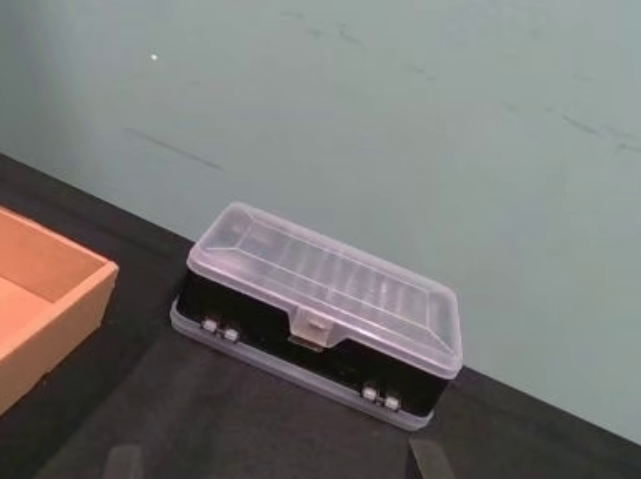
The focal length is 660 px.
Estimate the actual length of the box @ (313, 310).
158 mm
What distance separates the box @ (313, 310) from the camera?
359 mm
